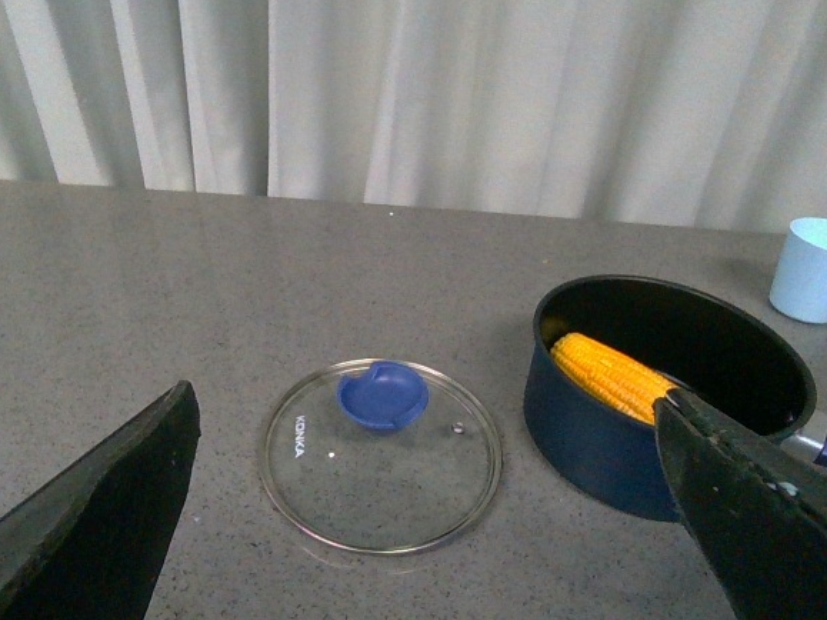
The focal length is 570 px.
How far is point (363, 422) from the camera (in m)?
0.36
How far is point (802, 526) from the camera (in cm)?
7.0
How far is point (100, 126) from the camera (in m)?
0.75
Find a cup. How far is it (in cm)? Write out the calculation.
Position in the image: (800, 280)
Endpoints: (798, 219), (798, 319)
Size in the image = 319 - 219 = 100 px
Real size: about 9.6 cm
Depth = focal length * real size / size in the image = 570 * 9.6 / 100 = 54.7 cm
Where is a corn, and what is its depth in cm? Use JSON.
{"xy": [622, 383], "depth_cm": 37.9}
